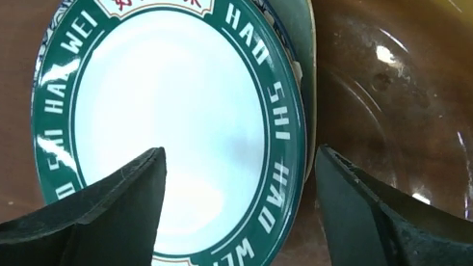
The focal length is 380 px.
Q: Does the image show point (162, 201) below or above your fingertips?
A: below
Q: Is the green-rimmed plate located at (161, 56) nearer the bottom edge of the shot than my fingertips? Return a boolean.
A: false
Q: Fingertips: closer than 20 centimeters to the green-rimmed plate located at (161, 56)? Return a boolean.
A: true
